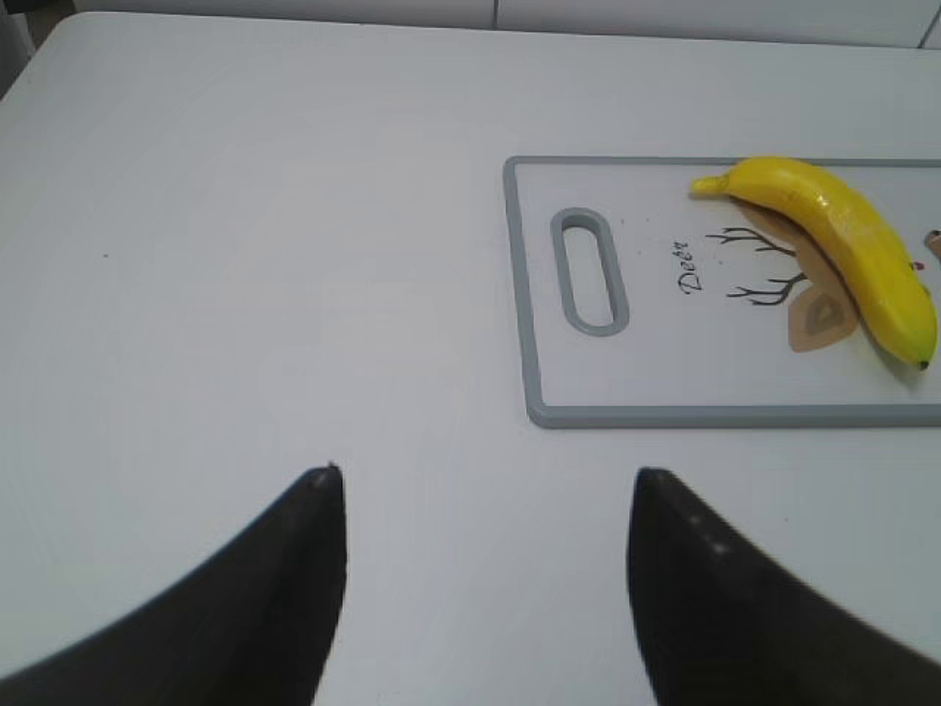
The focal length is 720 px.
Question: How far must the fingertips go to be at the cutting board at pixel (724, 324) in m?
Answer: 0.350m

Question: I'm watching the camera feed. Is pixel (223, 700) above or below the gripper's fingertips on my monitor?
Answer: below

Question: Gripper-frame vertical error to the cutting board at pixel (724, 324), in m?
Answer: 0.075m down

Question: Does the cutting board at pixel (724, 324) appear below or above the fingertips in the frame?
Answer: above

